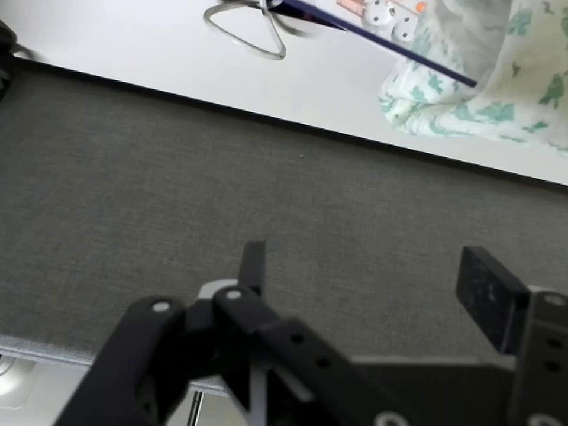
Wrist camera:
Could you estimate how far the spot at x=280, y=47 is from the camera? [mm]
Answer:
586 mm.
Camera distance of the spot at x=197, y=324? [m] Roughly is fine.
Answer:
0.11 m.
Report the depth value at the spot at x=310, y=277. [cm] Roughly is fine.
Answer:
52 cm.
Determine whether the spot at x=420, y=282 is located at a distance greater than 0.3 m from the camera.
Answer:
Yes.
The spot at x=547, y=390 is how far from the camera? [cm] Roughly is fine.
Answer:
8 cm.
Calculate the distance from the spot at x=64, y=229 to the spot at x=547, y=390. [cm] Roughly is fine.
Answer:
52 cm.
